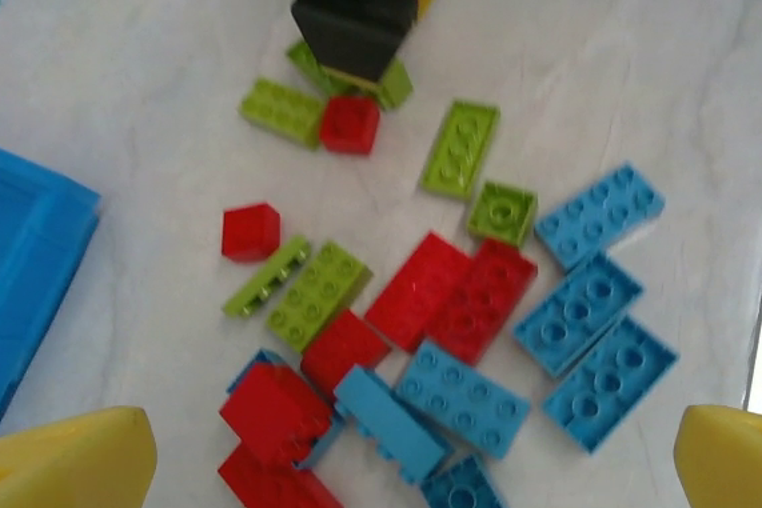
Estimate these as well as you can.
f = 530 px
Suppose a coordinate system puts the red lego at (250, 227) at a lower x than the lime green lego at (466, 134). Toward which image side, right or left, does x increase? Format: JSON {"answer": "right"}
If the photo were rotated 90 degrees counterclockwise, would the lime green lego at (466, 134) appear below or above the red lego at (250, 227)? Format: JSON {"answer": "above"}
